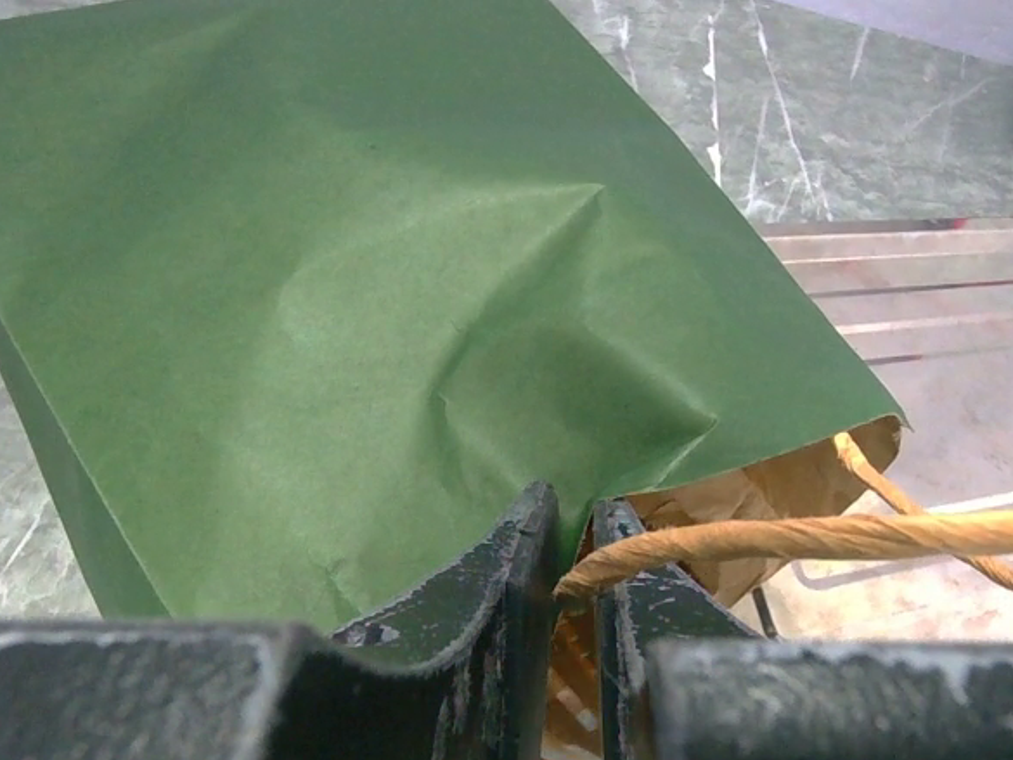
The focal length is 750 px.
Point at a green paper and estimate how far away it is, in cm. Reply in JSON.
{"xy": [307, 288], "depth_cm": 19.1}
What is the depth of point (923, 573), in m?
0.350
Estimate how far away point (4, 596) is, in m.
0.256
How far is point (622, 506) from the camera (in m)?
0.128
